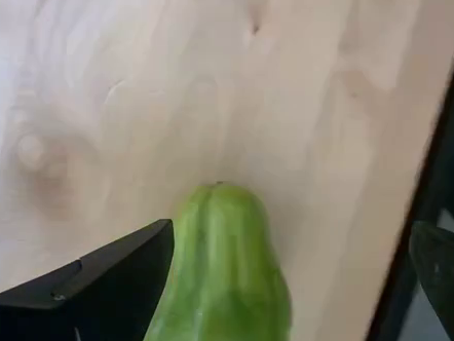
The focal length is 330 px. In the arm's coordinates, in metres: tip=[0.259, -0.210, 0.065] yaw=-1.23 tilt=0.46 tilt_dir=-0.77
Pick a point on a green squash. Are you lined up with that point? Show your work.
Green squash: at (220, 281)
Spot straight below the gripper: (234, 206)
Offset right in the picture ≈ -0.010 m
Offset up in the picture ≈ -0.029 m
Picture right, in the arm's axes = (cos(yaw), sin(yaw)) = (cos(-1.23), sin(-1.23)) = (0.334, -0.942)
Picture up, in the arm's axes = (-sin(yaw), cos(yaw)) = (0.942, 0.334)
Move = offset right × picture right + offset up × picture up = -0.010 × (0.334, -0.942) + (-0.029) × (0.942, 0.334) = (-0.031, 0.000) m
Goal = tip + move = (0.259, -0.210) + (-0.031, 0.000) = (0.228, -0.210) m
Length of the move = √((-0.031)² + 0.000²) = 0.031 m
Lined up (within 0.02 m)? 0.031 ≥ 0.02, so no
